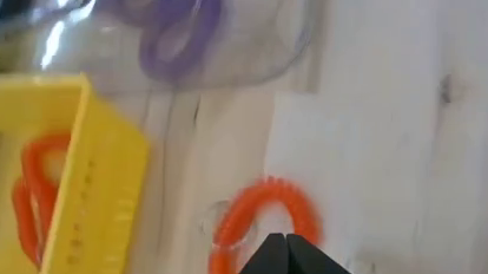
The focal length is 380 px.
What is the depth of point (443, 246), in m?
0.140
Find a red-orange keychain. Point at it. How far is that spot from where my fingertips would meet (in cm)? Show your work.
Where the fingertips would meet: at (287, 253), depth ≈ 11.0 cm
Red-orange keychain: at (35, 188), depth ≈ 22.9 cm
Forward = object depth - fingertip depth = 22.9 - 11.0 = 11.9 cm
Right of the fingertips ≈ -14.0 cm
Down from the fingertips ≈ -1.8 cm
Straight-line distance = sqrt(forward^2 + right^2 + down^2) = sqrt(11.9^2 + (-14.0)^2 + (-1.8)^2) = 18.5 cm
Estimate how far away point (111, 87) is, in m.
0.238
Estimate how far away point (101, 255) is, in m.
0.181
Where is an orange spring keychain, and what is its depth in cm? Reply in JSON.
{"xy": [275, 189], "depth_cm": 16.7}
